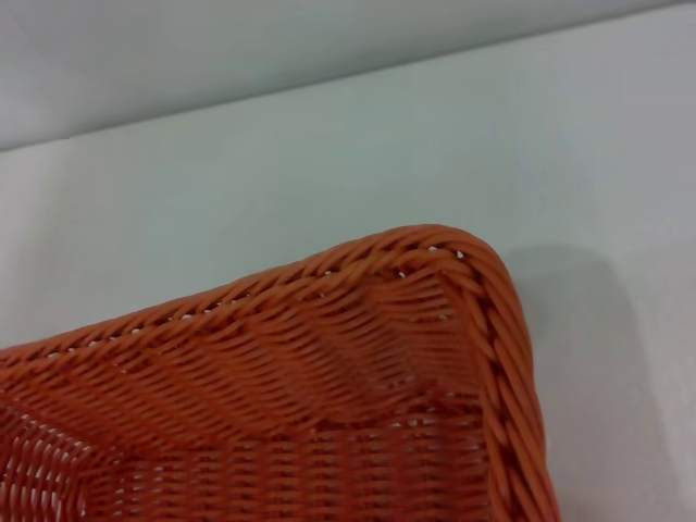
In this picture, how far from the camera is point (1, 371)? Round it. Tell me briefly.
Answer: The camera sees point (1, 371) at a depth of 29 cm.
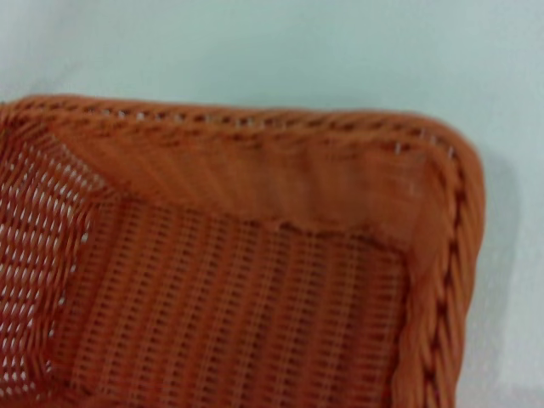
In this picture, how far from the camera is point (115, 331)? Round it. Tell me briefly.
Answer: The camera sees point (115, 331) at a depth of 32 cm.
